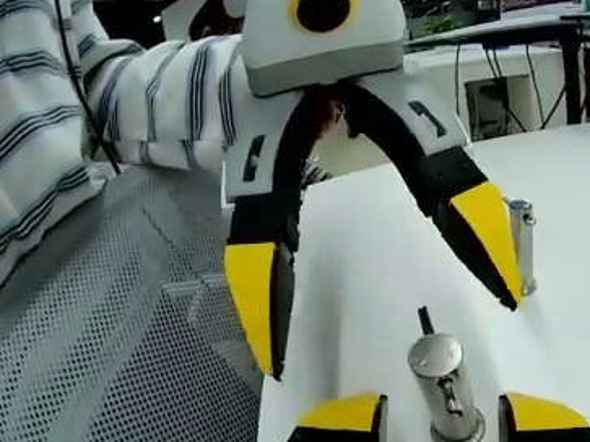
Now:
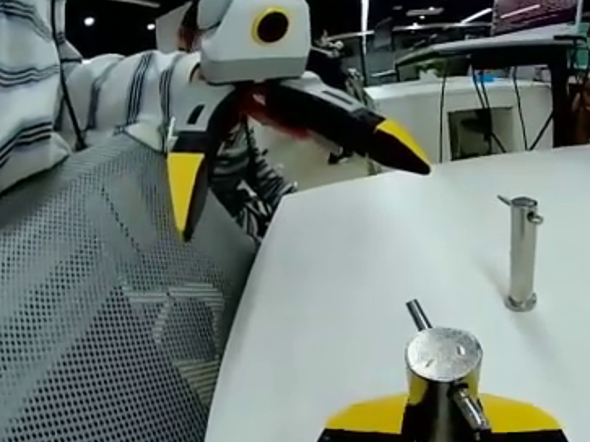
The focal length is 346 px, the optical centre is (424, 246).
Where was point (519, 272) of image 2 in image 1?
[520, 262]
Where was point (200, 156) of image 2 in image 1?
moved
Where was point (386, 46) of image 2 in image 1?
hidden
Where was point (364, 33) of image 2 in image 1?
hidden
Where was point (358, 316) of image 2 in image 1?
[383, 302]
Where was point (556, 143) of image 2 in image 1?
[569, 118]
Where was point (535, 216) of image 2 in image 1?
[530, 218]
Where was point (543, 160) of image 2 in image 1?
[554, 139]
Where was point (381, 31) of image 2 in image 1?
hidden
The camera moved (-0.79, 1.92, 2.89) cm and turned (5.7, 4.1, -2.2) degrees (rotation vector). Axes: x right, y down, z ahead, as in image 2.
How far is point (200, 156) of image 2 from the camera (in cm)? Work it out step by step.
In image 1: it moved, so can't triangulate
Estimated depth ≈ 13.6 cm
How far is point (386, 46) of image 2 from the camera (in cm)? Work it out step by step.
In image 1: hidden, so can't triangulate
Estimated depth ≈ 466.3 cm
